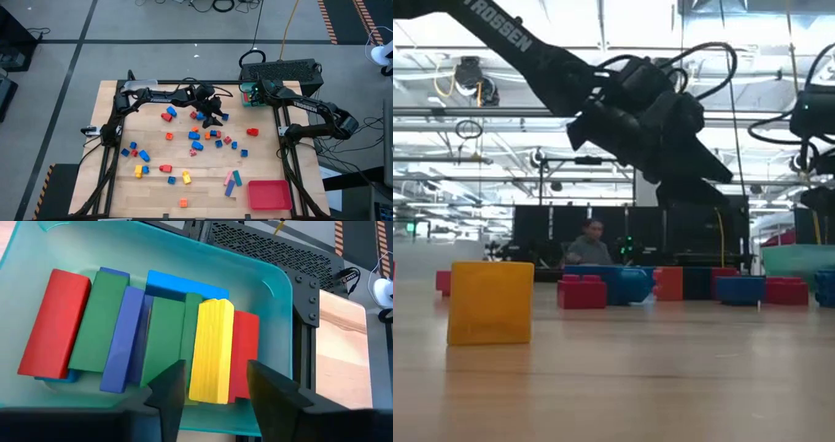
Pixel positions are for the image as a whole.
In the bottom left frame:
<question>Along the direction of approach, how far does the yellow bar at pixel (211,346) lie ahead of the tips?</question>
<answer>about 0.030 m</answer>
